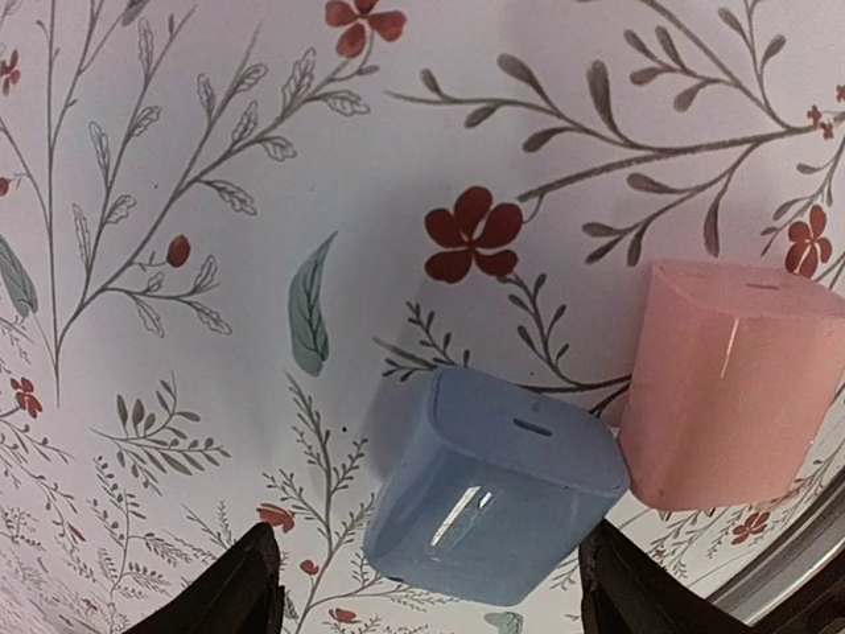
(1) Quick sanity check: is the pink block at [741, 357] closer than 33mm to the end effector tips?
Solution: nope
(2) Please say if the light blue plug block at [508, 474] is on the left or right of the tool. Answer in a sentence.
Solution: The side of the gripper that the light blue plug block at [508, 474] is on is the right.
